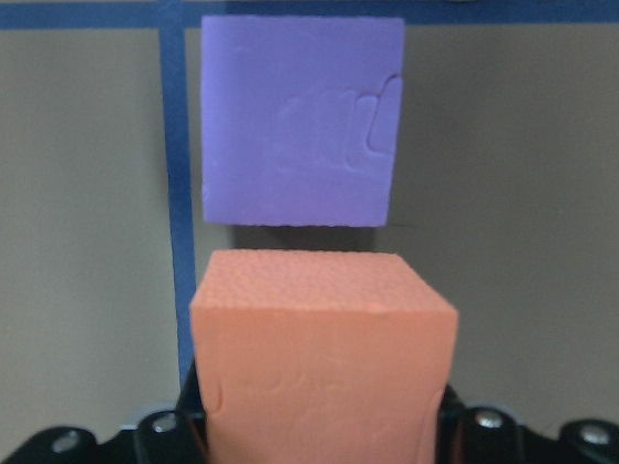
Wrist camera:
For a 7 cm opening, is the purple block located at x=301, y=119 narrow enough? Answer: yes
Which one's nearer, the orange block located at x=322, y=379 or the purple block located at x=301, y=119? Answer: the orange block
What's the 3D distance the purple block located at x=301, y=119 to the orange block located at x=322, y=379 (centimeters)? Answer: 7 cm
